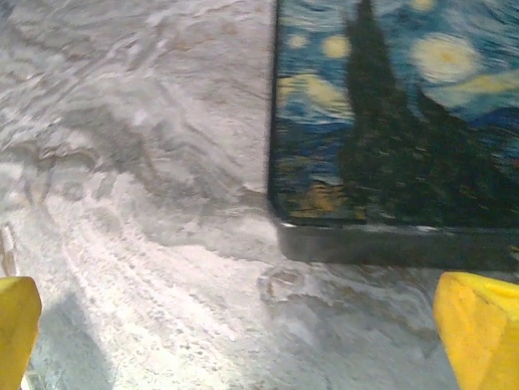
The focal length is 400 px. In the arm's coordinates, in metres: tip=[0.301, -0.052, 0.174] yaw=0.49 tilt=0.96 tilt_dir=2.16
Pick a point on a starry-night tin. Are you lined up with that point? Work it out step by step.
Starry-night tin: pixel (408, 156)
Where the gripper would land if it went straight down: (272, 339)
Offset right in the picture ~ 0.069 m
Offset up in the picture ~ 0.070 m
Picture right, in the arm's axes = (cos(yaw), sin(yaw)) = (cos(0.49), sin(0.49)) = (0.882, 0.471)
Picture up, in the arm's axes = (-sin(yaw), cos(yaw)) = (-0.471, 0.882)
Move = offset right * picture right + offset up * picture up = 0.069 * (0.882, 0.471) + 0.070 * (-0.471, 0.882) = (0.028, 0.094) m
New position = tip + move = (0.301, -0.052) + (0.028, 0.094) = (0.329, 0.042) m
Distance to move = sqrt(0.028**2 + 0.094**2) = 0.098 m
Lined up (within 0.02 m)? 0.098 >= 0.02, so no
